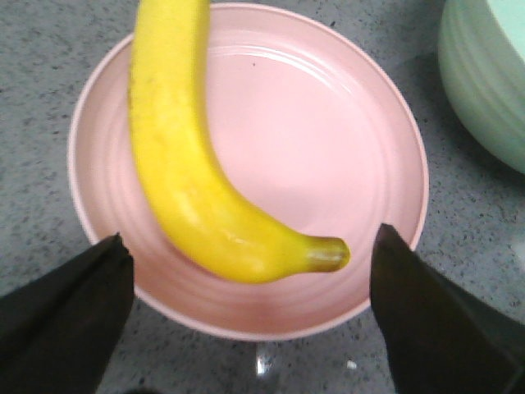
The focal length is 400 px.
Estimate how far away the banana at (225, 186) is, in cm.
19.7
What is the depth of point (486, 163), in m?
0.28
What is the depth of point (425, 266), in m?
0.09
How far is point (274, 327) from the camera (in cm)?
19.1
